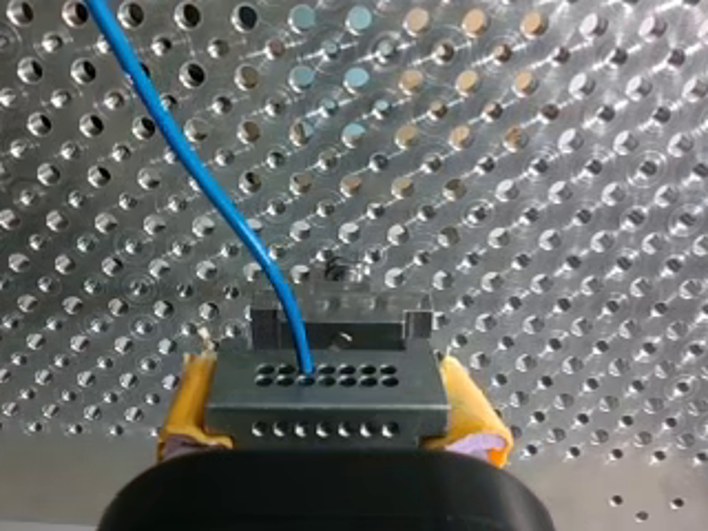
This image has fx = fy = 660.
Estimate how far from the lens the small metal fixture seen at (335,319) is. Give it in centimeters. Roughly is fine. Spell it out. Thirteen centimetres
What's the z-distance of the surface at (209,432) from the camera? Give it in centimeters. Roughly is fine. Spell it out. Eleven centimetres
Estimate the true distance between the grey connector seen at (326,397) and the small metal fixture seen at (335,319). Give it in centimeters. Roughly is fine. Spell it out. Two centimetres
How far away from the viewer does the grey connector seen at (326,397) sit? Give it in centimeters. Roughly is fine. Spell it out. Eleven centimetres
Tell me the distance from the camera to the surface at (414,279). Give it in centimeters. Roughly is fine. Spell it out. Twenty-eight centimetres
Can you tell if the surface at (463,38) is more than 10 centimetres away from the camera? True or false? True
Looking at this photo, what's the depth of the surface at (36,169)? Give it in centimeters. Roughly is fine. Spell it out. Twenty-six centimetres
